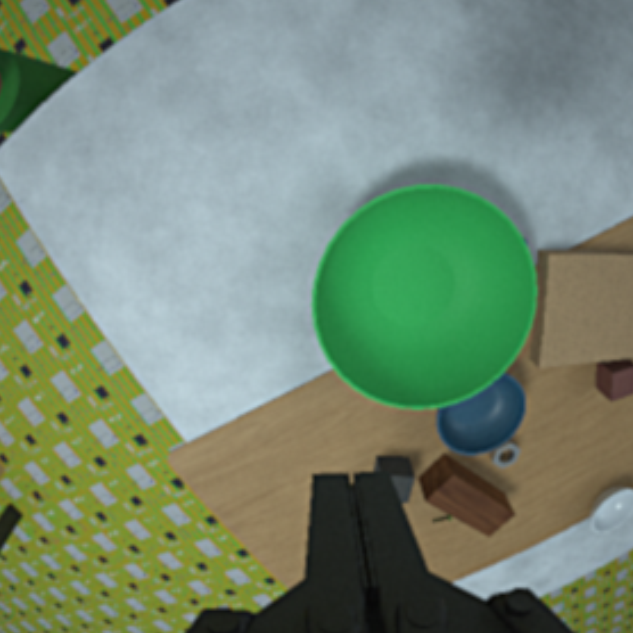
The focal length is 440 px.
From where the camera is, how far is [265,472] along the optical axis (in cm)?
47.6

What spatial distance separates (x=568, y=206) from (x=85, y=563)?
189.9 centimetres

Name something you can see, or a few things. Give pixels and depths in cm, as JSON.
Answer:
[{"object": "box", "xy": [606, 306], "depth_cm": 39.4}, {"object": "bowl", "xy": [424, 297], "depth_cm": 41.0}, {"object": "block", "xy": [399, 472], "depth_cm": 44.4}, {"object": "cube", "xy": [615, 379], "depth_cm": 40.6}]

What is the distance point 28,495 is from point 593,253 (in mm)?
1750

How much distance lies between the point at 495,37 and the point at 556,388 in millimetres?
375

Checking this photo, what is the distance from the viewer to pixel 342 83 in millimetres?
351

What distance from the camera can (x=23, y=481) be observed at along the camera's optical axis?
1251 millimetres

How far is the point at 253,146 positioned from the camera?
36.7 cm

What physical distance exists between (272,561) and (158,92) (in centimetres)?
57.2

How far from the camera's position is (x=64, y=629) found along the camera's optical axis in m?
1.593

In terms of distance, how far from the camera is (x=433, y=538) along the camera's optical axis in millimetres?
522

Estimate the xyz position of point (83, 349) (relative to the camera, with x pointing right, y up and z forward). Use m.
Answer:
(-0.644, -0.074, 1.098)

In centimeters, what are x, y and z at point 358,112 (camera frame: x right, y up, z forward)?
(3.8, 18.0, 36.0)

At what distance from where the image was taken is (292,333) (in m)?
0.425

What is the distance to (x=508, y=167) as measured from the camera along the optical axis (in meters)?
0.376
